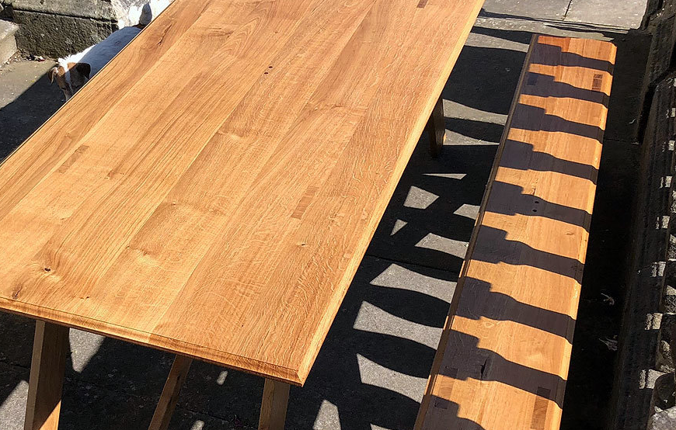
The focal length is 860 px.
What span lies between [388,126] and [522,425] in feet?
2.79

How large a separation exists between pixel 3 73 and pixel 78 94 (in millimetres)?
2322

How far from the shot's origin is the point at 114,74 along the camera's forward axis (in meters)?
2.66

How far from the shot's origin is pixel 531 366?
2325mm

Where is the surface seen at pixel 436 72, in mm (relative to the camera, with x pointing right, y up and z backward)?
(291, 430, -2667)

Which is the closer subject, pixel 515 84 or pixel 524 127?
pixel 524 127

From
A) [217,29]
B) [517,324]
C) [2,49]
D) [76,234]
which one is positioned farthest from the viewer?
[2,49]

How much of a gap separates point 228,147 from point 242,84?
0.35 meters

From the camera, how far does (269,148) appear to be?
91.3 inches

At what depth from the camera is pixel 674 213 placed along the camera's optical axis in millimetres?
2569

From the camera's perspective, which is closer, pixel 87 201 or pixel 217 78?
pixel 87 201

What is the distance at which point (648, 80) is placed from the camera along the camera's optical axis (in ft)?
13.3

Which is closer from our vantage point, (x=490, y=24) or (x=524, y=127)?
(x=524, y=127)

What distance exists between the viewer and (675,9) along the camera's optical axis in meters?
4.02

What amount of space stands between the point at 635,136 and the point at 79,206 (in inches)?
119

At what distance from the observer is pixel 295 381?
65.0 inches

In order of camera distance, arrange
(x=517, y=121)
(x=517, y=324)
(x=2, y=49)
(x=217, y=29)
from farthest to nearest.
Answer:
1. (x=2, y=49)
2. (x=517, y=121)
3. (x=217, y=29)
4. (x=517, y=324)

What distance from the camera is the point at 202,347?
1715 mm

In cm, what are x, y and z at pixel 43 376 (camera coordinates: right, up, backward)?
(-87, -48, -248)

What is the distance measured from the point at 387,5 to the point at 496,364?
1.39m

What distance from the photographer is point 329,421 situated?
9.33 ft

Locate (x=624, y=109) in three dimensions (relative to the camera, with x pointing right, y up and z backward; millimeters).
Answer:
(1421, 530, -4540)

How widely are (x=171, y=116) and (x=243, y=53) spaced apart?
0.43m
